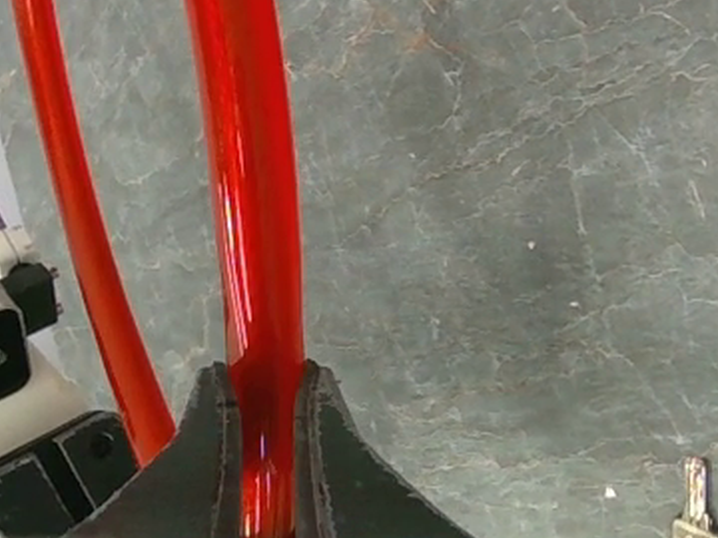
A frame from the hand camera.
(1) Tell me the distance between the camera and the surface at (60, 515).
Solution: 24.7 cm
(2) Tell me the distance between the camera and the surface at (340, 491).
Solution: 8.9 cm
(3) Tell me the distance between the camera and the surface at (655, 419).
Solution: 30.2 cm
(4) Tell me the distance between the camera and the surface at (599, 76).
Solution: 28.0 cm
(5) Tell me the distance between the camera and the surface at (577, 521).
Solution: 34.2 cm
